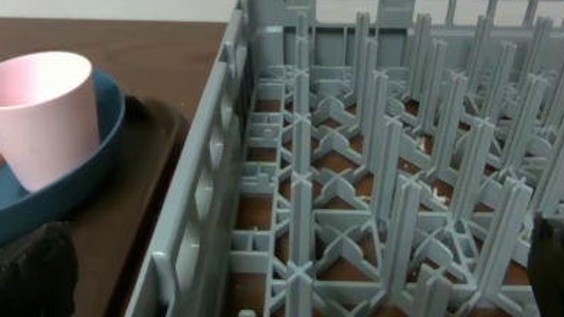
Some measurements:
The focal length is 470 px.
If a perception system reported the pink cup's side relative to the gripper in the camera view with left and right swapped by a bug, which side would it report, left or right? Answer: Right.
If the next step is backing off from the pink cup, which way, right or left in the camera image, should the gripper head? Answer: Right.
